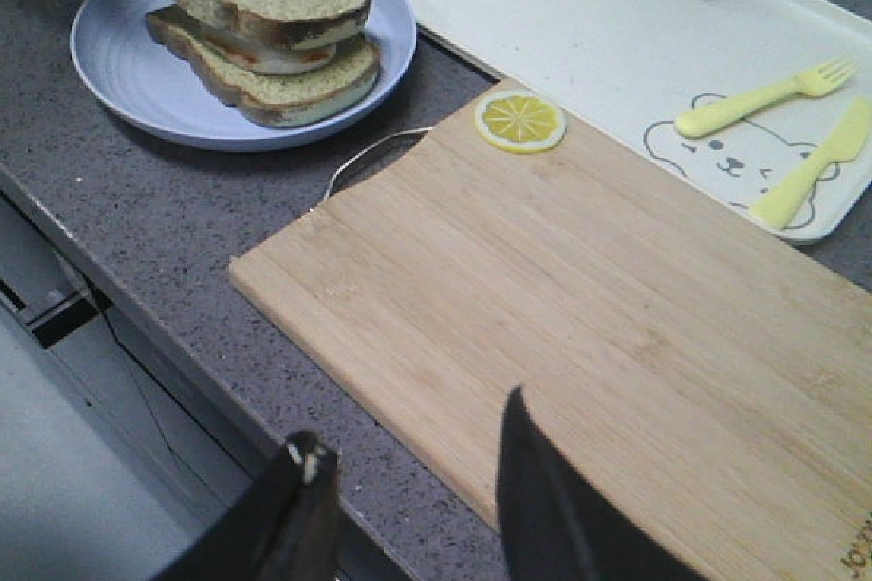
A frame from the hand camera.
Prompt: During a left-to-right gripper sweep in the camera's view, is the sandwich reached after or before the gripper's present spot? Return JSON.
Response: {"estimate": "before"}

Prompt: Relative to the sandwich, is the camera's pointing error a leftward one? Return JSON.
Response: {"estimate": "no"}

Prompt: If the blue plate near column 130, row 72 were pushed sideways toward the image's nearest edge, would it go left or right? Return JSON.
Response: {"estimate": "left"}

